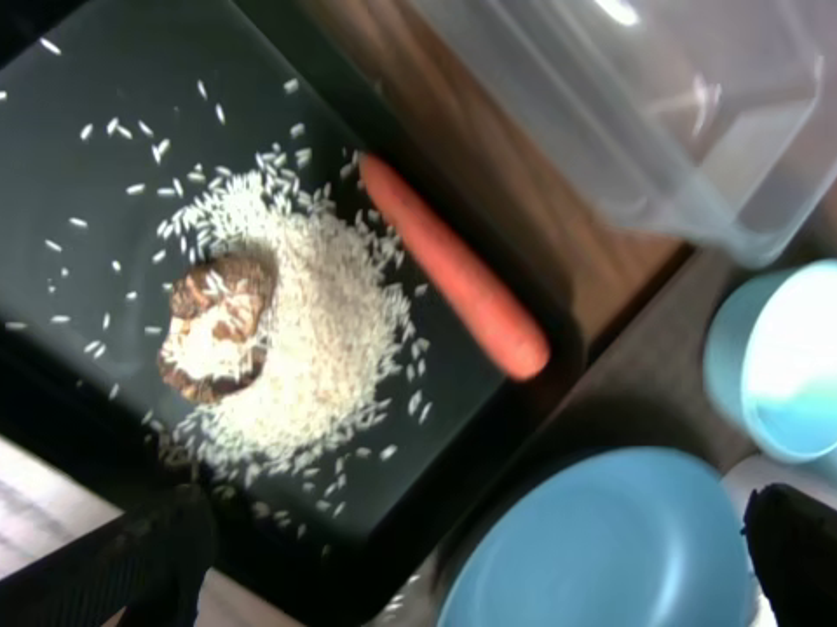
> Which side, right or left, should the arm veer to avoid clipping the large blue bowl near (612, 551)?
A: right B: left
B
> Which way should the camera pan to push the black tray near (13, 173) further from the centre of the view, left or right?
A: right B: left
A
